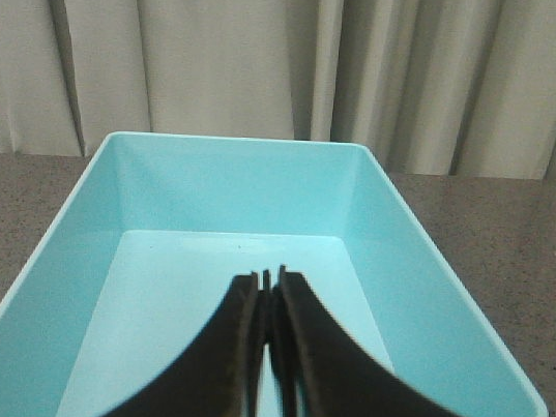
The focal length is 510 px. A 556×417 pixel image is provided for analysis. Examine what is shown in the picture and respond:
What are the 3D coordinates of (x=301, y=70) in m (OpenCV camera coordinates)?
(0.030, -0.173, 0.632)

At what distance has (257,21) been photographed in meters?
0.580

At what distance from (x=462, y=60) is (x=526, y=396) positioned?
506 millimetres

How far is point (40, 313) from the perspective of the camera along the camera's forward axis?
28.0 cm

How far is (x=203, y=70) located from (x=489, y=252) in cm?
38.6

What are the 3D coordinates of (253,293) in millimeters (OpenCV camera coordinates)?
(-5, 18, 110)

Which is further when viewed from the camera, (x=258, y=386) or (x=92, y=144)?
(x=92, y=144)

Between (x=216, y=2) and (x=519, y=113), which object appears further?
(x=519, y=113)

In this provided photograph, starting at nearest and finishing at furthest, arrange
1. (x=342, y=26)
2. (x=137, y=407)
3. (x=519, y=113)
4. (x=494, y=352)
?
1. (x=137, y=407)
2. (x=494, y=352)
3. (x=342, y=26)
4. (x=519, y=113)

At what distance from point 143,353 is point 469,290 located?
0.944 ft

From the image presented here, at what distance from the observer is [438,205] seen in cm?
61.6

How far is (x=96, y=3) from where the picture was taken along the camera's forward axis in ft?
1.812

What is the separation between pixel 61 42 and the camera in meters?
0.588

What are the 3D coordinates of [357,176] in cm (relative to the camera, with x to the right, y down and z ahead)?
(7.5, -3.0, 47.7)

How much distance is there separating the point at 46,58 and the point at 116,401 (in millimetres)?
430

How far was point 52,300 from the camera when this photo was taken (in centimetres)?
29.7

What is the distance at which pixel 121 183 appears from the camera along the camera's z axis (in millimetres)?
467

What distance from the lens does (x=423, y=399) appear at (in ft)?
0.229

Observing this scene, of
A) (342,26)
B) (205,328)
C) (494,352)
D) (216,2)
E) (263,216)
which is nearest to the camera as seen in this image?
(205,328)

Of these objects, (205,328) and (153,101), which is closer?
(205,328)

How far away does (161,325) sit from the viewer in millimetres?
382

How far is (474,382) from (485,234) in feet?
1.096

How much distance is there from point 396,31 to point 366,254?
0.319m
